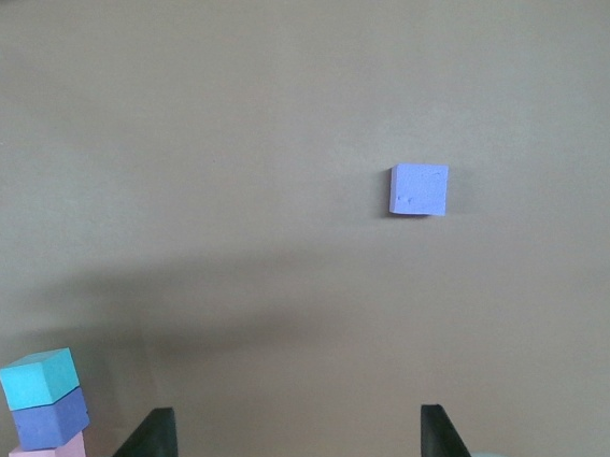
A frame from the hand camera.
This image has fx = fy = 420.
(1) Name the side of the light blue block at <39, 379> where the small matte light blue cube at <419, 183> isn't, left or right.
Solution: left
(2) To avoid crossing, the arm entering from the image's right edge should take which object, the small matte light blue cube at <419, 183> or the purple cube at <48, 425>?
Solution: the small matte light blue cube
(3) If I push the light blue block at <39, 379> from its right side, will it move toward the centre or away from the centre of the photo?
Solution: away from the centre
